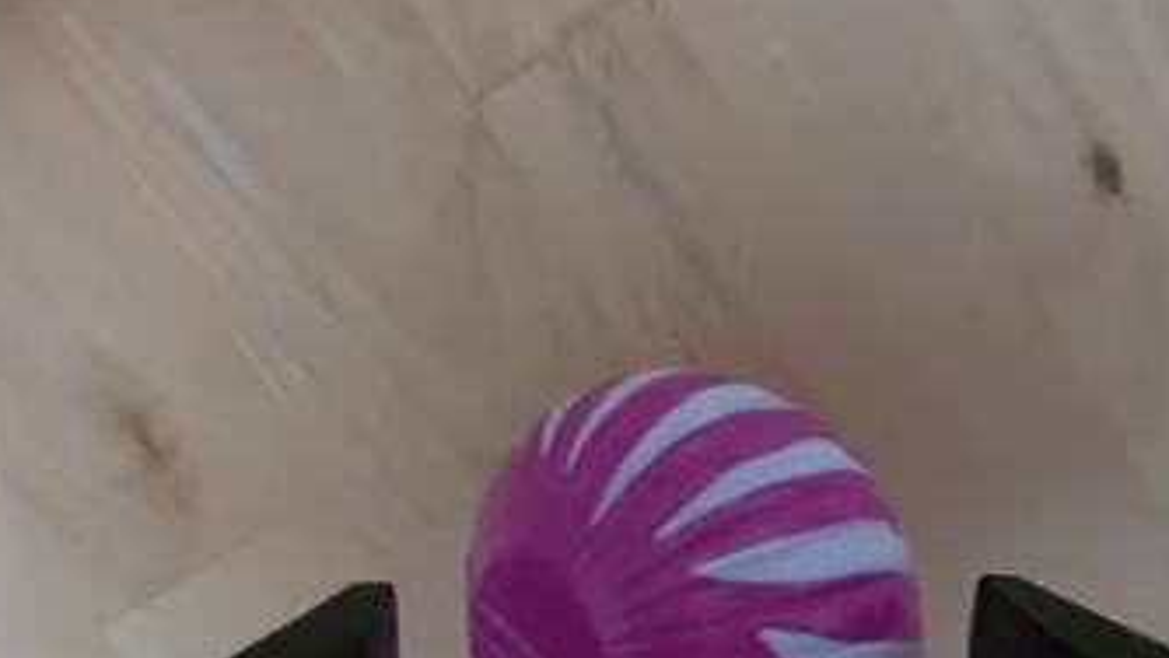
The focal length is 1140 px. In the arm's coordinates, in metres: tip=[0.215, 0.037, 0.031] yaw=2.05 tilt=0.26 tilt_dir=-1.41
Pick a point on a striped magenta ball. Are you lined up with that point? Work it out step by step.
Striped magenta ball: pixel (694, 624)
Going straight down, the gripper lands at: (676, 626)
Gap right in the picture: about 0.003 m
Gap up in the picture: about 0.003 m
Picture right, in the arm's axes = (cos(yaw), sin(yaw)) = (cos(2.05), sin(2.05)) = (-0.461, 0.887)
Picture up, in the arm's axes = (-sin(yaw), cos(yaw)) = (-0.887, -0.461)
Move = gap right * picture right + gap up * picture up = 0.003 * (-0.461, 0.887) + 0.003 * (-0.887, -0.461) = (-0.004, 0.001) m
Goal = tip + move = (0.215, 0.037) + (-0.004, 0.001) = (0.211, 0.038) m
Distance to move = sqrt((-0.004)^2 + 0.001^2) = 0.004 m
Lined up (within 0.02 m)? 0.004 < 0.02, so yes
